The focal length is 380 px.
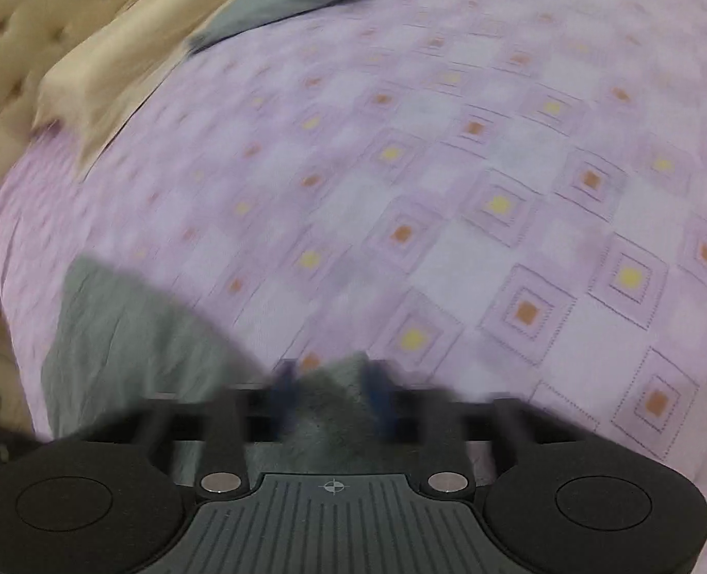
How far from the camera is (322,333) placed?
0.652ft

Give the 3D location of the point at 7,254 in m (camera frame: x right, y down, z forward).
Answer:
(-0.574, -0.054, 0.451)

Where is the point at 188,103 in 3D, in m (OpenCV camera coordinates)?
(-0.187, -0.211, 0.380)

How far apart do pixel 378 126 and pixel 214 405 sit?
217mm

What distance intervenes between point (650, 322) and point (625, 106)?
0.14 metres

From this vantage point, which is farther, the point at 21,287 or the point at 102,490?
the point at 21,287

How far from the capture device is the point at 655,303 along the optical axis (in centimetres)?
13.7

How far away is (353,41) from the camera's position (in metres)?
0.31

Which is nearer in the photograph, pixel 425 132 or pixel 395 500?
pixel 395 500

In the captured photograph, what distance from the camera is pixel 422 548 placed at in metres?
0.04

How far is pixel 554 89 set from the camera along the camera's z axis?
205mm

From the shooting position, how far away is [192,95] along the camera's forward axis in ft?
1.26

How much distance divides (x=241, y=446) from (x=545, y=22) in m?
0.35

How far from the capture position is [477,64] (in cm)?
23.9

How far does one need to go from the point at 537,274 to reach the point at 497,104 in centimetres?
12.1

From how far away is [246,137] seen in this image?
301mm

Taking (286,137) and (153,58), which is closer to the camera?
(286,137)

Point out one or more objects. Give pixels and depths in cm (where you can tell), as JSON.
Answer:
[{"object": "grey pants", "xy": [327, 402]}, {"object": "bedspread", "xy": [492, 170], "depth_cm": 19.9}, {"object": "tufted cream headboard", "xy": [2, 5]}, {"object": "cream pillow", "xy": [120, 56], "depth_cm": 44.0}]
